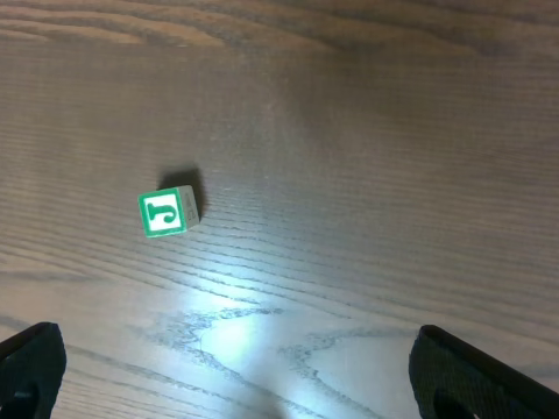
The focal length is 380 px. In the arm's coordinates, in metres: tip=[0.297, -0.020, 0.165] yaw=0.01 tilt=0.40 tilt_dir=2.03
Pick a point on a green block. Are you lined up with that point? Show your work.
Green block: at (169, 214)
Where the gripper would land: (277, 235)
Offset right in the picture: about -0.069 m
Offset up in the picture: about 0.016 m
Picture right, in the arm's axes = (cos(yaw), sin(yaw)) = (cos(0.01), sin(0.01)) = (1.000, 0.010)
Picture up, in the arm's axes = (-sin(yaw), cos(yaw)) = (-0.010, 1.000)
Move = offset right * picture right + offset up * picture up = -0.069 * (1.000, 0.010) + 0.016 * (-0.010, 1.000) = (-0.069, 0.015) m
Goal = tip + move = (0.297, -0.020) + (-0.069, 0.015) = (0.228, -0.005) m
Distance to move = sqrt((-0.069)^2 + 0.015^2) = 0.071 m
Lined up (within 0.02 m)? 0.071 >= 0.02, so no
